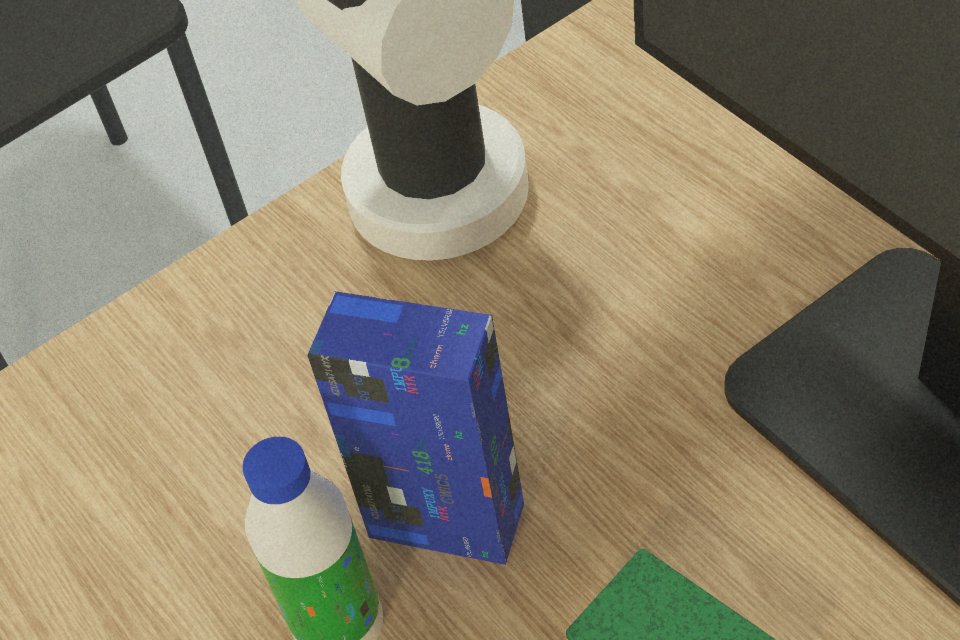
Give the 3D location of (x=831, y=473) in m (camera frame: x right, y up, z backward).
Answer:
(0.198, -0.086, -0.827)

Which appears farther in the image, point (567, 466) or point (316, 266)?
point (316, 266)

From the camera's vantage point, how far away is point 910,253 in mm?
919

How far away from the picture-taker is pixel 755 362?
0.88 m

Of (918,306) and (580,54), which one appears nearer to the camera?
(918,306)

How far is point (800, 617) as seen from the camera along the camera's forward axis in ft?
2.58

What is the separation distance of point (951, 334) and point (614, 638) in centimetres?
25.1

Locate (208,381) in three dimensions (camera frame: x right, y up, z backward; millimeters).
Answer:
(-172, -39, -932)

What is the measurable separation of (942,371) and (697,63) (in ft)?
0.74

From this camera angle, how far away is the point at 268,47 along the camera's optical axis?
2415mm

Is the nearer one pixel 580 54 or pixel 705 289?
pixel 705 289

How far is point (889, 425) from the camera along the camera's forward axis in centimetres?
84.2

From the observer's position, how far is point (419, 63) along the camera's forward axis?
2.776ft

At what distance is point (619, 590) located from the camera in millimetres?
774

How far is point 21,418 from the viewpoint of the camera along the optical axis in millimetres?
930

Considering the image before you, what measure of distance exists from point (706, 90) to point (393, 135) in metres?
0.20

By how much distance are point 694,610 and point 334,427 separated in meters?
0.21
